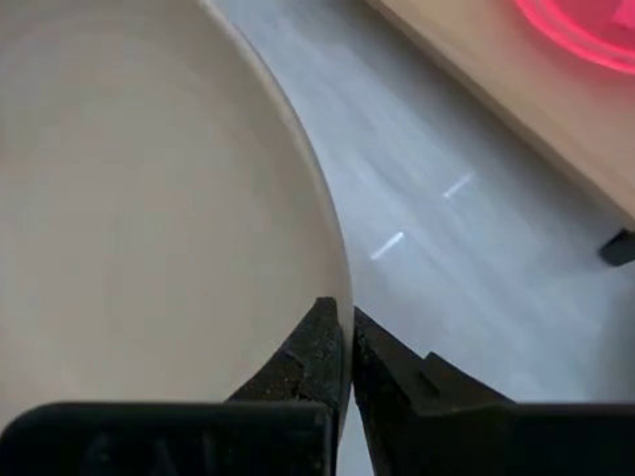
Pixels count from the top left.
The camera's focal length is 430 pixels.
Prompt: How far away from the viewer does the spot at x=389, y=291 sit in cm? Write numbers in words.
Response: Twenty-four centimetres

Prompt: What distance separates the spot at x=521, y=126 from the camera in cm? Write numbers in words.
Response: Twenty-one centimetres

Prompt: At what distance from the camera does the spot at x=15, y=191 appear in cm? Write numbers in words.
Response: Sixteen centimetres

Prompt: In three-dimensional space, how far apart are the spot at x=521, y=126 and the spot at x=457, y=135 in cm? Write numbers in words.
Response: Five centimetres

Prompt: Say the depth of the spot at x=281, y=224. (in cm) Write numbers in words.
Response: Twelve centimetres

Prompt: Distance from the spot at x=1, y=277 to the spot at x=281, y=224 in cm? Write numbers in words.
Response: Thirteen centimetres

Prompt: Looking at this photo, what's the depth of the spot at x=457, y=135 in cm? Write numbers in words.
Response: Twenty-five centimetres

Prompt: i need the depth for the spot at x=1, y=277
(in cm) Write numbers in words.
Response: Seventeen centimetres

